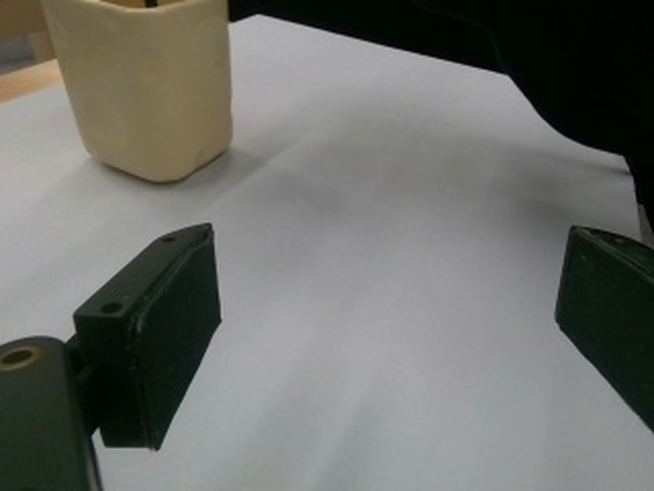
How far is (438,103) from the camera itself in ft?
1.451

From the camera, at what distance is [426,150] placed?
371 mm

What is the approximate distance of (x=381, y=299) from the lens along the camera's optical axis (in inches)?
9.52

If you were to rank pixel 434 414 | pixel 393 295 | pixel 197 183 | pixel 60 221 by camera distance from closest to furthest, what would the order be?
pixel 434 414 < pixel 393 295 < pixel 60 221 < pixel 197 183

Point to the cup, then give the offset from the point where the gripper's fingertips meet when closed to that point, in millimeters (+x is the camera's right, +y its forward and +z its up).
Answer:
(139, 86), offset (-120, 141, 96)

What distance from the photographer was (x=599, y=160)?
0.381m

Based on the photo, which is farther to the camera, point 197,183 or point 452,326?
point 197,183

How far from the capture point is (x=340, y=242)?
0.275 m

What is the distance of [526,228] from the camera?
0.301 metres

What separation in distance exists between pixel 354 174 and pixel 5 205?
0.227 metres

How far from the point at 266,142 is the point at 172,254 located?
0.932 feet

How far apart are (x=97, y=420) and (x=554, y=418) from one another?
0.194 metres

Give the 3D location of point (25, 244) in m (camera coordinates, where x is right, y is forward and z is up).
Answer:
(-0.168, 0.251, 0.001)

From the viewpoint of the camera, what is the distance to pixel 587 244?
9.0 cm

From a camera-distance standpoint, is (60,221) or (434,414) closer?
(434,414)

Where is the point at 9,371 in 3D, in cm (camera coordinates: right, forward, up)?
(-4.5, 6.3, -1.8)

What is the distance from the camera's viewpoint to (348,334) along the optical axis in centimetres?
22.3

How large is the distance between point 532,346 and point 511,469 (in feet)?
0.227
